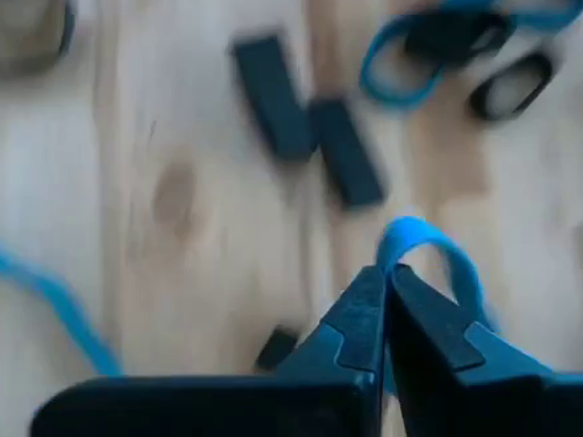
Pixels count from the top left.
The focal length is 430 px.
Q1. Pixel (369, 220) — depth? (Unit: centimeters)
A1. 19.9 centimeters

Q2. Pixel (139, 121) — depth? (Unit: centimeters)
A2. 20.0 centimeters

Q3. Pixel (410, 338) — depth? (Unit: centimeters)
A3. 7.5 centimeters

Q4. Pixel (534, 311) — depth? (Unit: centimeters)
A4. 19.6 centimeters

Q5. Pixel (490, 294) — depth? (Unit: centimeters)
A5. 19.6 centimeters

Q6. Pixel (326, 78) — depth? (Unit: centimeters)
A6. 21.1 centimeters

